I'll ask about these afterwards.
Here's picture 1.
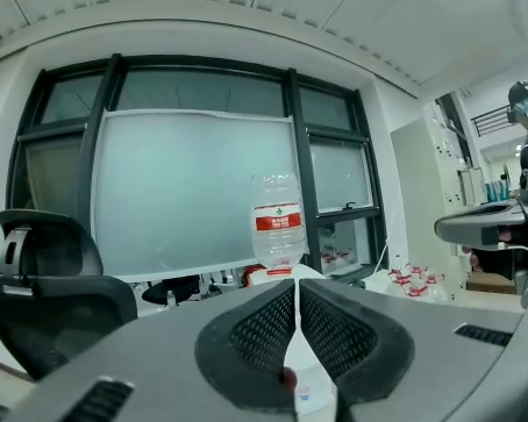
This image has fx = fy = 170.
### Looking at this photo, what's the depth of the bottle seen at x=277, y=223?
Somewhere near 0.696 metres.

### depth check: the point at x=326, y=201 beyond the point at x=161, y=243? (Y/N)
Y

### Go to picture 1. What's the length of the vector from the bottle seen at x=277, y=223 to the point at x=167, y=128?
Just about 1.125 metres.

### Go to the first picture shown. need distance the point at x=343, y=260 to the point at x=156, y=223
My estimate is 1.793 metres.

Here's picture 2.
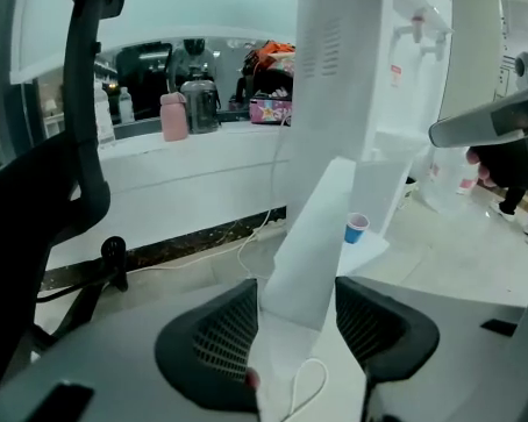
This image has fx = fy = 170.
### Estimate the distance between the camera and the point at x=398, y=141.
That's 0.246 metres.

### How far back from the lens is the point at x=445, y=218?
Roughly 0.673 metres from the viewpoint.

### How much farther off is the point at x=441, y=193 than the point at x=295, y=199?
Just about 0.155 metres.

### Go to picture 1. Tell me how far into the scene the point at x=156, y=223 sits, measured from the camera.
Depth: 1.141 metres.

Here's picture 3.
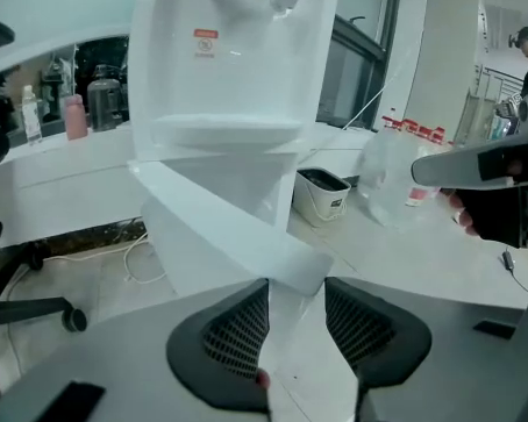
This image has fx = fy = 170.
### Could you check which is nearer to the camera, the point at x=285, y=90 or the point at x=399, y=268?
Should be the point at x=285, y=90.

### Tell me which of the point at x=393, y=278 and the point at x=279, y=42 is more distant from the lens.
I'd go with the point at x=393, y=278.

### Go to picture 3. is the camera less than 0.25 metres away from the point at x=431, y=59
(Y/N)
N

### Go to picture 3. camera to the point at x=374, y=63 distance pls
About 0.974 metres from the camera.

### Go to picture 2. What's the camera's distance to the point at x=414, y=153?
The camera is 0.298 metres from the point at x=414, y=153.

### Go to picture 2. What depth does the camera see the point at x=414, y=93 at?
Somewhere near 0.246 metres.

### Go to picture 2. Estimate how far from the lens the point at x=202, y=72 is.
The camera is 0.466 metres from the point at x=202, y=72.

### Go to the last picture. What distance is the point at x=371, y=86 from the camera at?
1.080 metres, roughly.

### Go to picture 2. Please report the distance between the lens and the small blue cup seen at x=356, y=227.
It's roughly 0.481 metres from the lens.

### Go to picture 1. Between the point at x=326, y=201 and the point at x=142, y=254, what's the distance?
Looks like 1.489 metres.

